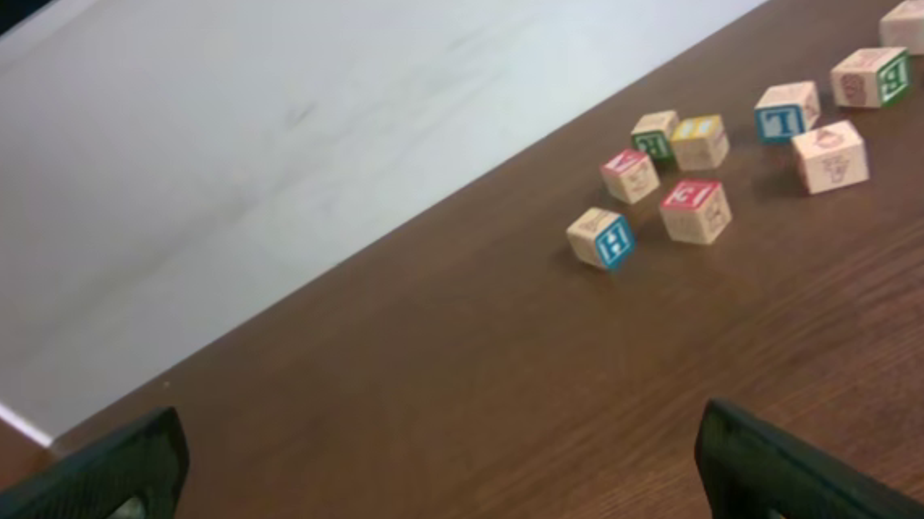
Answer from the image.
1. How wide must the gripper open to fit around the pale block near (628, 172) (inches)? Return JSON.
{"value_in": 1.5}
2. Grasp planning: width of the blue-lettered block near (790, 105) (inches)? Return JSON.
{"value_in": 1.7}
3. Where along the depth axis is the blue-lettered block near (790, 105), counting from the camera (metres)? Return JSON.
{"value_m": 0.370}
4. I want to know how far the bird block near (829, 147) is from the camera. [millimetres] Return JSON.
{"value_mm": 314}
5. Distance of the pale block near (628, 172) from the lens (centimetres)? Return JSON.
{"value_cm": 41.1}
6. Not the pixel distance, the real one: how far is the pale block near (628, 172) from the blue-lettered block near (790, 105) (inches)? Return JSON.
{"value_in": 4.6}
